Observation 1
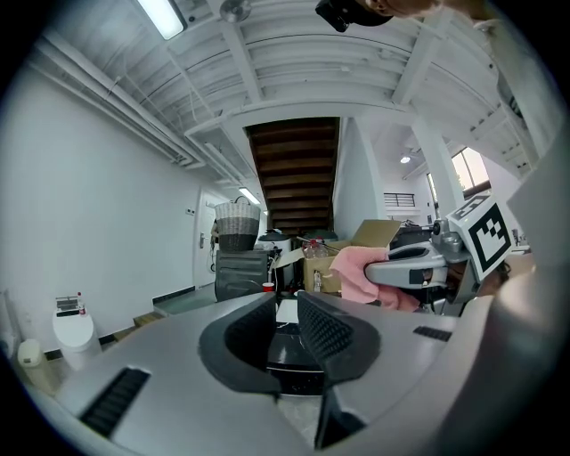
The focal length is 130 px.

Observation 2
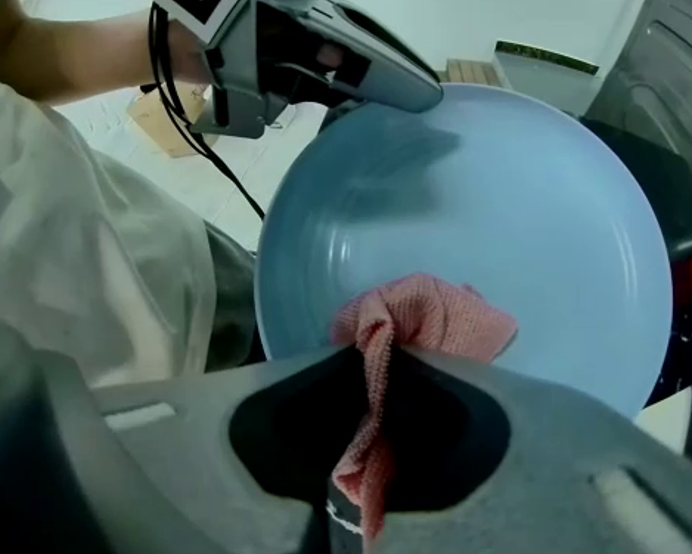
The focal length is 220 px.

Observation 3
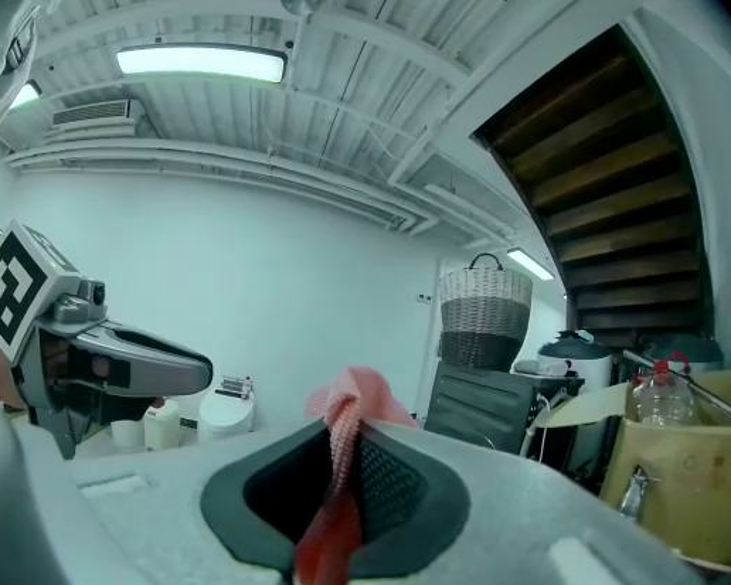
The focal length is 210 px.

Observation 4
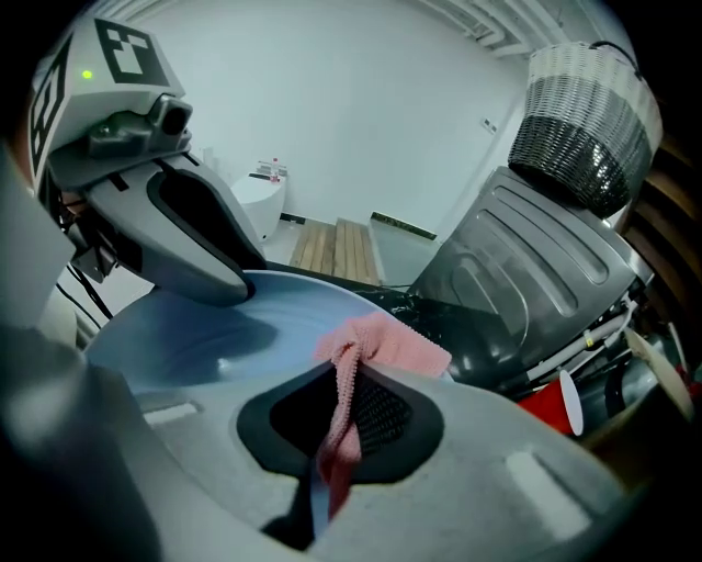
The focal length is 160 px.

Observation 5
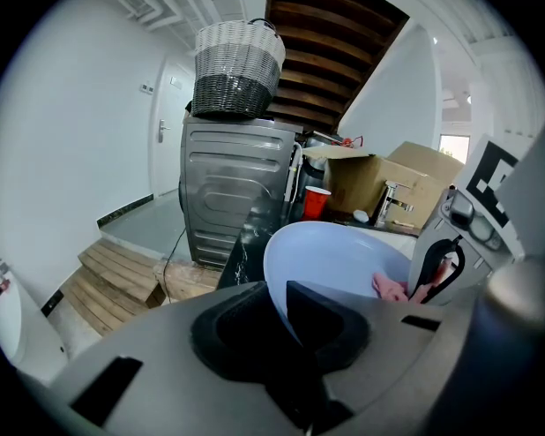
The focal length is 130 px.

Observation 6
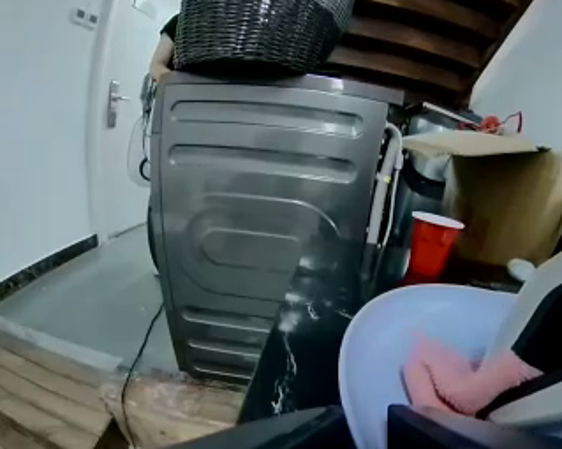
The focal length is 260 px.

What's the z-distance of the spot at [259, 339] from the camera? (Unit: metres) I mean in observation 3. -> ~1.82 meters
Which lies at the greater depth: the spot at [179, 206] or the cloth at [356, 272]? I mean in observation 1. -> the spot at [179, 206]
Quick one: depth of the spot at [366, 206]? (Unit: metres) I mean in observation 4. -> ~1.74 meters
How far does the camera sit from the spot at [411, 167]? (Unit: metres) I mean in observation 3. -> ~1.80 meters
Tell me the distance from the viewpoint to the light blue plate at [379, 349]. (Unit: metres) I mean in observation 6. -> ~0.14 meters
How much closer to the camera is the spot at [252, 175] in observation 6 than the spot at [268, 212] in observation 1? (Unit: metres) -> 2.26 meters
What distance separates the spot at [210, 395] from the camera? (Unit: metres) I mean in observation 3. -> ~1.36 meters
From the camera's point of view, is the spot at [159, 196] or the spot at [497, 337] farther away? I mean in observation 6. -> the spot at [159, 196]
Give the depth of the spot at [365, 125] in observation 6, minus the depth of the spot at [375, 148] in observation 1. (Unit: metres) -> -1.87 meters
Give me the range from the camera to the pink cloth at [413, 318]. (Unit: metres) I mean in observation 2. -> ~0.12 meters
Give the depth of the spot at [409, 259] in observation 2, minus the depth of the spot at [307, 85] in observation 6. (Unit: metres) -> -0.39 meters
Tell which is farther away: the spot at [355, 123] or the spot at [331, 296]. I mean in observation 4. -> the spot at [355, 123]
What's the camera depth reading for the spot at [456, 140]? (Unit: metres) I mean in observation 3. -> ~1.40 meters
